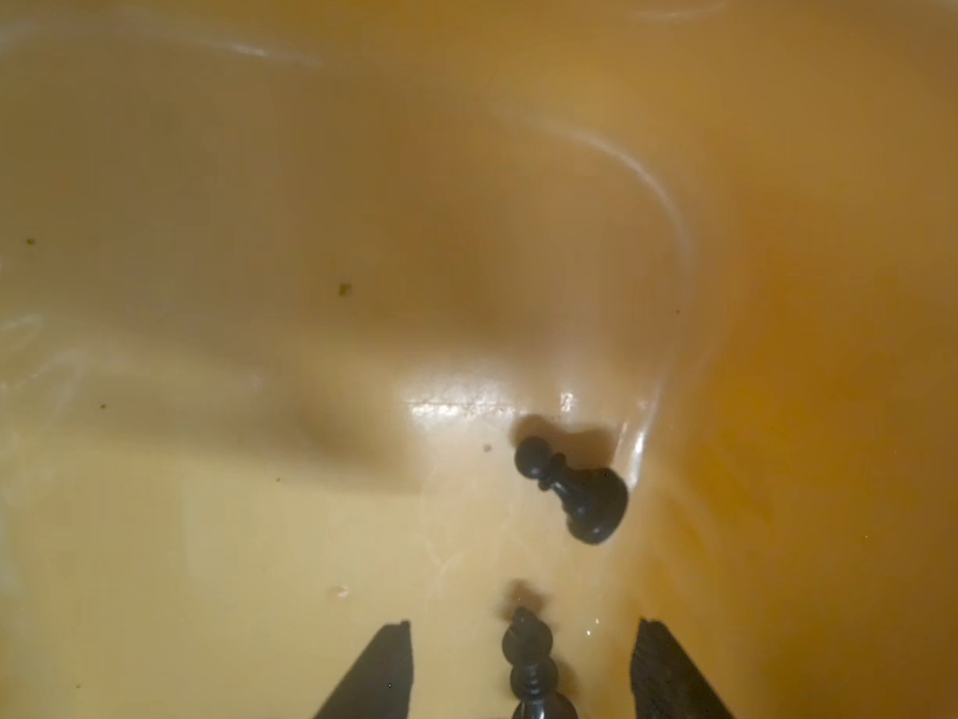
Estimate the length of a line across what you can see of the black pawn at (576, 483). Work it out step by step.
Real span ~ 2.7 cm
Opposite edges: (537, 436), (614, 528)
Apparent span = sqrt((614 - 537)**2 + (528 - 436)**2) = 120 px
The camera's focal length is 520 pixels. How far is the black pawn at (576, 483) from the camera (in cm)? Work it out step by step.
Depth = focal length * real span / apparent span = 520 * 2.7 / 120 = 11.7 cm
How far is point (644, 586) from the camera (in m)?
0.125
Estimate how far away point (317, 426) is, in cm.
10.2
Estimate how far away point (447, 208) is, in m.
0.087
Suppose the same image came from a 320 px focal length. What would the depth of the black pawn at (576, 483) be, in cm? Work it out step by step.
Depth = focal length * real span / apparent span = 320 * 2.7 / 120 = 7.2 cm
